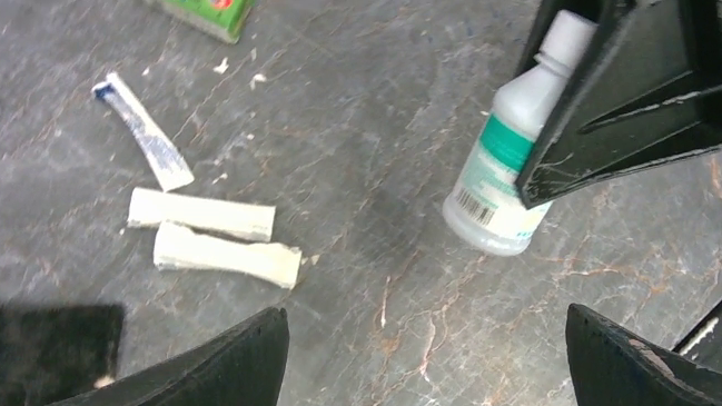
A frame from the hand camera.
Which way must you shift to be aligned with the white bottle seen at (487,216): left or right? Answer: right
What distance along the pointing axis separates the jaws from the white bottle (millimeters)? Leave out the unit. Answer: 66
